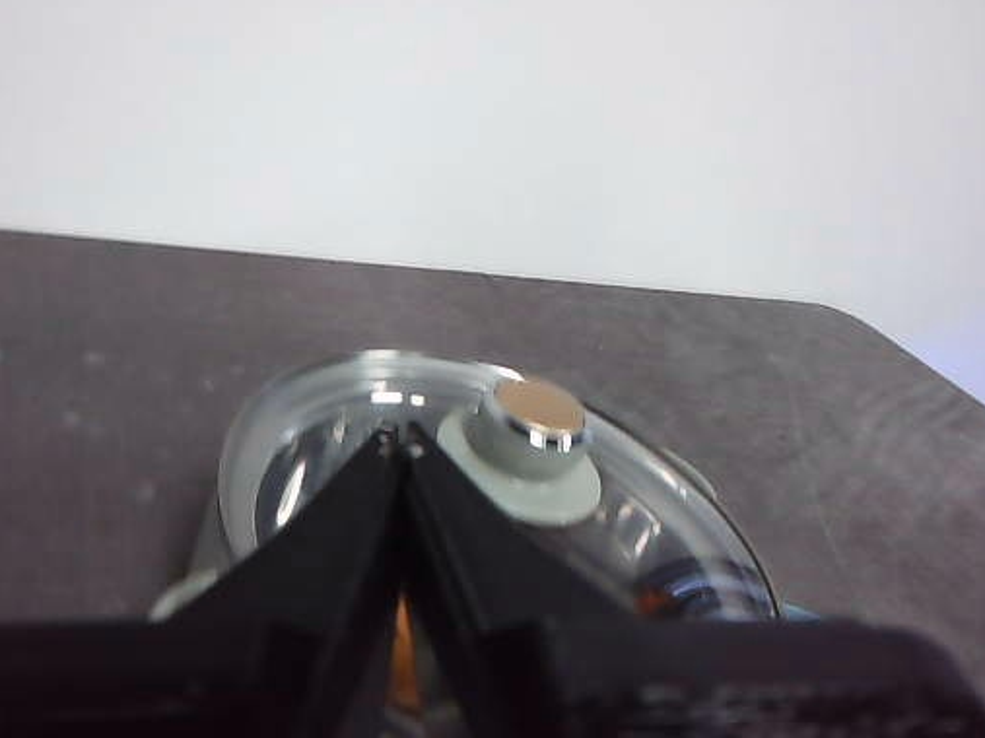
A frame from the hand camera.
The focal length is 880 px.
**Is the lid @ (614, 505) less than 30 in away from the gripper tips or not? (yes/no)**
Yes

